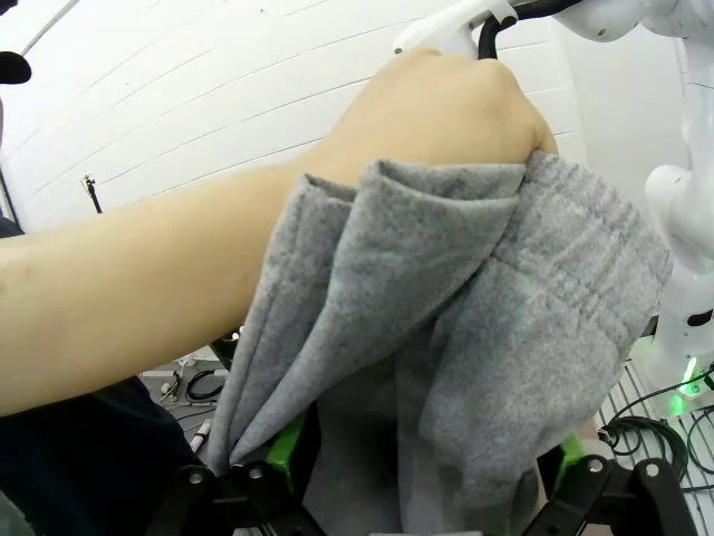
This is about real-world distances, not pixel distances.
> how far point (x=273, y=65) from point (x=610, y=165)
1.50 m
> i need the depth for point (x=27, y=106)
1.76 m
> Which of the two, point (x=156, y=96) or point (x=661, y=306), is further from the camera?
point (x=156, y=96)
> From this vantage point, how far off is point (x=614, y=64)?
1.24 m
> What's the distance between point (x=614, y=64) and point (x=661, y=306)?
1.23 m
